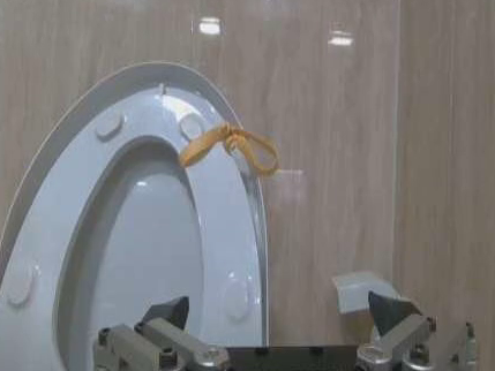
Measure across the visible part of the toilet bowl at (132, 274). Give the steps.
Physical span ≈ 37.6 cm
Edges: (1, 249), (266, 301)
Span in pixels = sqrt((266 - 1)^2 + (301 - 249)^2) = 270 px
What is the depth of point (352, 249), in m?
0.67
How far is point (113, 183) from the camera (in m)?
0.58
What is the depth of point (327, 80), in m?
0.70
